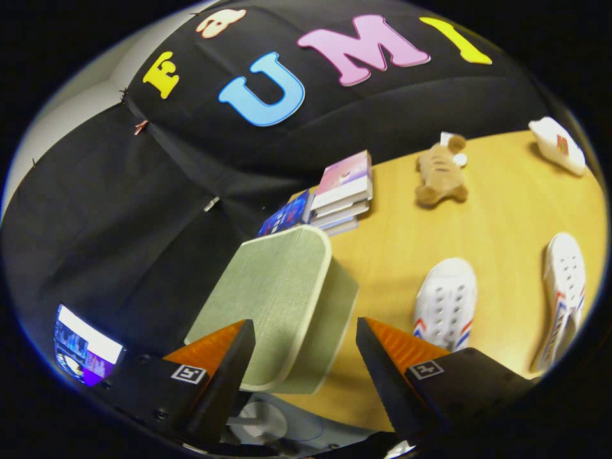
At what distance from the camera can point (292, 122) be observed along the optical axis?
694 mm

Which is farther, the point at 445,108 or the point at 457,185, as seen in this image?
the point at 445,108

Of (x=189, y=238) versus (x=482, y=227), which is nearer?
(x=482, y=227)

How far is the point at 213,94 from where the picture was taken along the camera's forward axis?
63.5 cm

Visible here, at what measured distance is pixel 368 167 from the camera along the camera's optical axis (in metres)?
0.546

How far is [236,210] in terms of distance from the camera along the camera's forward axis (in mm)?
1138

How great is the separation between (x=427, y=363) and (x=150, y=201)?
1.145 m

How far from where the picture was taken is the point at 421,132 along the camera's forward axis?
1.856ft

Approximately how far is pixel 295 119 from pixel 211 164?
55.2 cm

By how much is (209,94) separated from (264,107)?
286 mm

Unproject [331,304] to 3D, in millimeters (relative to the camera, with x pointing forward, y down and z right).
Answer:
(303, 133, 39)

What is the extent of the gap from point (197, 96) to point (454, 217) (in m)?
1.064

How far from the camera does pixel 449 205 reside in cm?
38.6

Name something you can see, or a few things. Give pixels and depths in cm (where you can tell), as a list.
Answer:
- pale green storage box (276, 293): 23.8 cm
- desk (505, 210)

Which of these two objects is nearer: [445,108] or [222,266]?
[445,108]

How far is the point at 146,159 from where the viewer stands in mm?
822

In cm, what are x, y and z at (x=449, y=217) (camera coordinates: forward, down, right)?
(36.7, -3.3, 30.1)

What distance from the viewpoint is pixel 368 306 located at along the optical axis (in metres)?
0.346
